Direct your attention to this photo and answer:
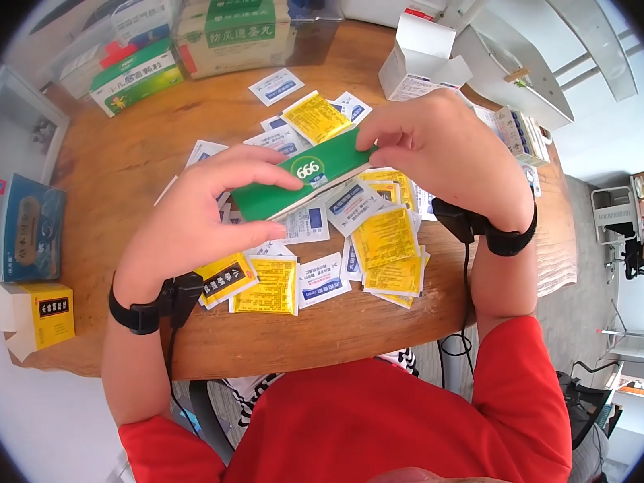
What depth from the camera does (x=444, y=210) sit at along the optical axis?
0.20 meters

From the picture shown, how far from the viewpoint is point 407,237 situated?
0.967 feet

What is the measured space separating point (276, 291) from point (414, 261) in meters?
0.18

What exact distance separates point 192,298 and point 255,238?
0.344 ft

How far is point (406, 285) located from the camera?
0.984 ft

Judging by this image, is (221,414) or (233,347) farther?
(221,414)

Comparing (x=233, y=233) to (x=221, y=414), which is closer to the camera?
(x=233, y=233)

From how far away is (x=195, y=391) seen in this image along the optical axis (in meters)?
0.38

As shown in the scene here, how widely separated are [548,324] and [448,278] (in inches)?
101.80

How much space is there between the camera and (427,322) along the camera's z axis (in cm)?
31.7

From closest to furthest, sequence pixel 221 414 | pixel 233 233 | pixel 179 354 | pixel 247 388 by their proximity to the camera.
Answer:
1. pixel 233 233
2. pixel 179 354
3. pixel 247 388
4. pixel 221 414

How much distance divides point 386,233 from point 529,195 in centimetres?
17.6

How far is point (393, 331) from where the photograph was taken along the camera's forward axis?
1.009ft

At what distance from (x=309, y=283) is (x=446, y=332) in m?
0.23

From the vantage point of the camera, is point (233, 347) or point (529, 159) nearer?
point (233, 347)

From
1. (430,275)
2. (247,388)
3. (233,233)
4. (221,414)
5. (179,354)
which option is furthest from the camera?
(221,414)

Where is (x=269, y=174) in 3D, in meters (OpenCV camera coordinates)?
(-0.041, -0.052, 0.184)

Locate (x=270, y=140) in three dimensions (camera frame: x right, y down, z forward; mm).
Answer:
(-65, -128, 290)

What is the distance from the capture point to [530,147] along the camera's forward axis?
322mm

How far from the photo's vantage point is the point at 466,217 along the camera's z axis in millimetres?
195

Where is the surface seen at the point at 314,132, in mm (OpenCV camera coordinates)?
(-10, -141, 297)

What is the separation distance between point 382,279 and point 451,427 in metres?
0.20

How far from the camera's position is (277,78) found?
306 millimetres
